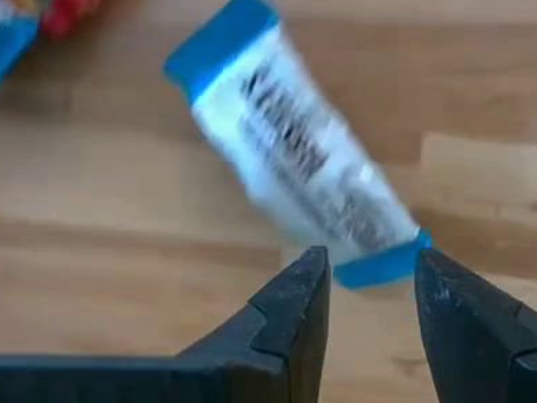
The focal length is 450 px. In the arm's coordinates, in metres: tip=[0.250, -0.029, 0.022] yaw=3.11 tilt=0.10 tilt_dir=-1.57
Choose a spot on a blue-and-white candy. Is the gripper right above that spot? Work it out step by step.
Blue-and-white candy: pixel (293, 163)
Spot straight below the gripper: (370, 240)
Error right in the picture: about -0.022 m
Error up in the picture: about 0.023 m
Picture right, in the arm's axes = (cos(yaw), sin(yaw)) = (cos(3.11), sin(3.11)) = (-1.000, 0.032)
Picture up, in the arm's axes = (-sin(yaw), cos(yaw)) = (-0.032, -1.000)
Move = error right * picture right + error up * picture up = -0.022 * (-1.000, 0.032) + 0.023 * (-0.032, -1.000) = (0.021, -0.024) m
New position = tip + move = (0.250, -0.029) + (0.021, -0.024) = (0.271, -0.053) m
Distance to move = sqrt(0.021^2 + (-0.024)^2) = 0.032 m
Lined up (within 0.02 m)? 0.032 >= 0.02, so no
